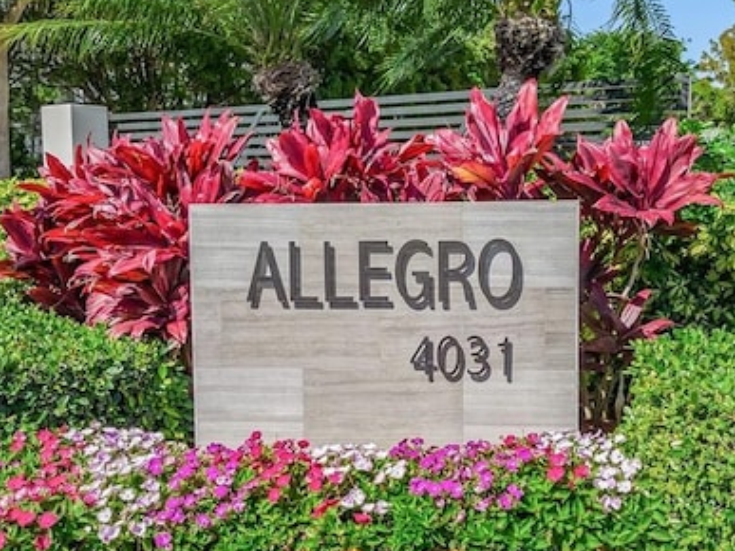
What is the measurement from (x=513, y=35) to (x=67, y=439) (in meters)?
6.66

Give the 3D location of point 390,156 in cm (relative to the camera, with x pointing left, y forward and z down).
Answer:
(-11, 470, -58)

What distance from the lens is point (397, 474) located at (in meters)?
3.57

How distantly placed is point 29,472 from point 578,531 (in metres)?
2.05

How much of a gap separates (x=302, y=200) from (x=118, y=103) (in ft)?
62.0

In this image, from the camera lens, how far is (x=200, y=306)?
4133 mm

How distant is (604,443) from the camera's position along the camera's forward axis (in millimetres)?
3729

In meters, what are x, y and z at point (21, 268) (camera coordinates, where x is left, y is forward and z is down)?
(1.95, 5.44, -0.04)

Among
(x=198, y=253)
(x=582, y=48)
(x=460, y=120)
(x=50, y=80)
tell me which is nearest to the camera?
(x=198, y=253)

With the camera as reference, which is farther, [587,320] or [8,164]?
[8,164]

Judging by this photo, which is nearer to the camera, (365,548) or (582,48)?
(365,548)

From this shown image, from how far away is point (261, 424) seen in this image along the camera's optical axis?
412cm

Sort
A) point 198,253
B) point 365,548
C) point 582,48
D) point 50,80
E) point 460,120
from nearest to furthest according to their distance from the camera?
point 365,548
point 198,253
point 460,120
point 582,48
point 50,80

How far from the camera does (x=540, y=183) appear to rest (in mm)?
4606

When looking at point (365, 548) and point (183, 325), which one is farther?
point (183, 325)

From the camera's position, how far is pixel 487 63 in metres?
17.2

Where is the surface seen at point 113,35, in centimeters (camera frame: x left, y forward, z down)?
(314, 1195, -296)

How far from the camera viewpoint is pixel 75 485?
346 cm

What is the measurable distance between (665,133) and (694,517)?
1.76 m

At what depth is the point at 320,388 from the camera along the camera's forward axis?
13.4 feet

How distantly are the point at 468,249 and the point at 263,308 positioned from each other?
2.98 feet

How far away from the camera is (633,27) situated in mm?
10504

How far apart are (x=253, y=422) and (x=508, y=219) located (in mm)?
1390
